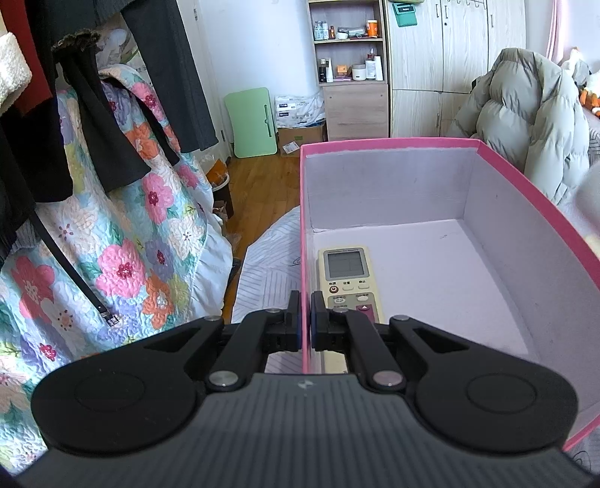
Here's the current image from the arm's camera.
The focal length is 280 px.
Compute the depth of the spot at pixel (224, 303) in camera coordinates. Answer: 45.6 inches
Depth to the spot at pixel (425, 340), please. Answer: 3.0 inches
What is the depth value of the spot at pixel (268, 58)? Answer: 73.1 inches
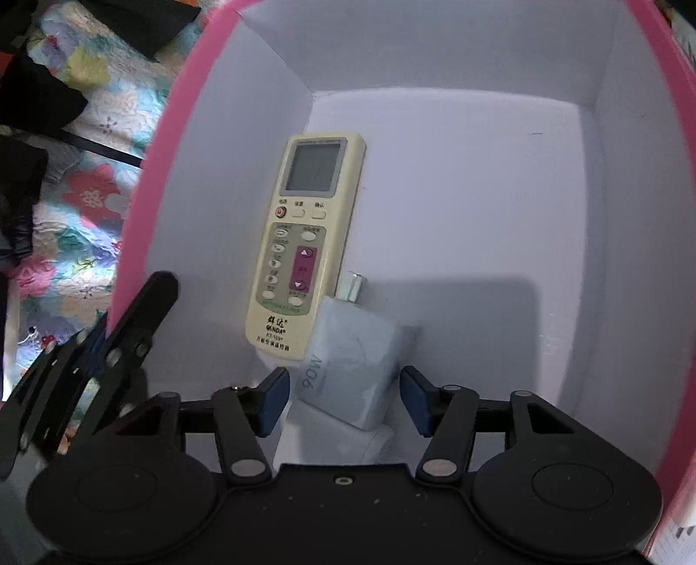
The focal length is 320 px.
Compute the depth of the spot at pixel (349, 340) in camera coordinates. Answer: 6.0 inches
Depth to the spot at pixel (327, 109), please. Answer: 7.8 inches
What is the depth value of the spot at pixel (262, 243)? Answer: 7.6 inches
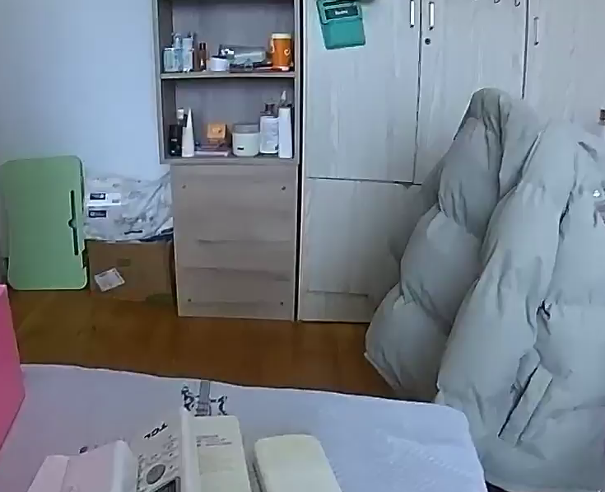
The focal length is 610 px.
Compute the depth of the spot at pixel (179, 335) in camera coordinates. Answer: 87.0 inches
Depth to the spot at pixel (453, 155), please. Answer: 45.7 inches
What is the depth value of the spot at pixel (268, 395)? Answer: 21.1 inches
